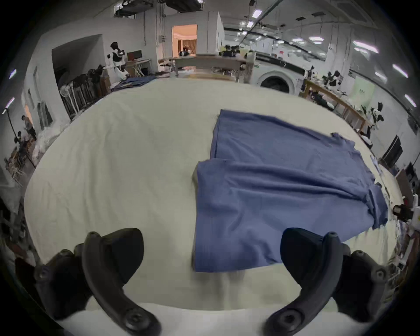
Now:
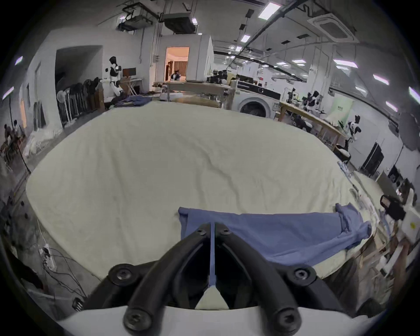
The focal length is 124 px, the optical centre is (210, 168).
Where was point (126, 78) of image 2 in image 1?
[132, 61]
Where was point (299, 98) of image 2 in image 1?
[318, 77]
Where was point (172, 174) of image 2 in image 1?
[169, 193]
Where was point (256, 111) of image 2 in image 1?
[277, 87]
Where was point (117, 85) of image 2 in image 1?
[123, 69]
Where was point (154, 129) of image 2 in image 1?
[150, 111]
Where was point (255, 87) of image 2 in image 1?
[276, 60]
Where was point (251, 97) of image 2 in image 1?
[272, 70]
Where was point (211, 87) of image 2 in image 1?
[225, 60]
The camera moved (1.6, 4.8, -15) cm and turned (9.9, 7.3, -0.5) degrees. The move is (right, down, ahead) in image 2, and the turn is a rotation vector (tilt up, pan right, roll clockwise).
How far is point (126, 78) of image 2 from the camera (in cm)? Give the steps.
Match in image 1: (132, 61)
Lens distortion: too large to triangulate
Depth by eye ≈ 311.7 cm
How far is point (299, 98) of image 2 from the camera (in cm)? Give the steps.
Match in image 1: (318, 77)
Lens distortion: too large to triangulate
Depth by eye ≈ 475.4 cm
